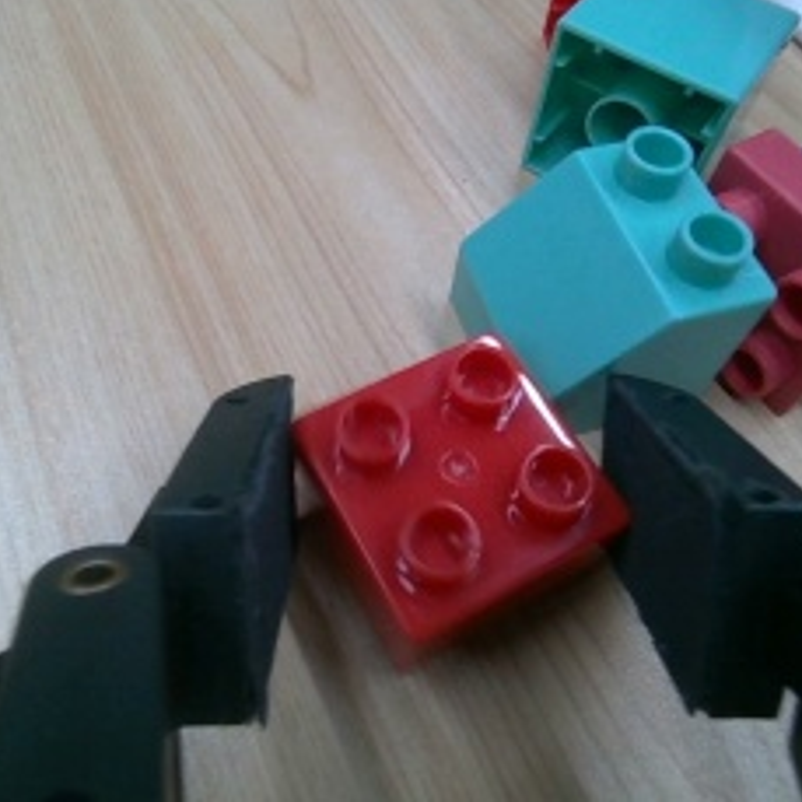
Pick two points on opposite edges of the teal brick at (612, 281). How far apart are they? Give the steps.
Actual size ≈ 4.0 cm
Edge pixels: (534, 183), (700, 391)
Size in the image = √((700 − 534)² + (391 − 183)²) = 266 px
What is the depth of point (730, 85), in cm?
11.6
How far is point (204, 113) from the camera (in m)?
0.152
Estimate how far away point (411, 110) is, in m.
0.156
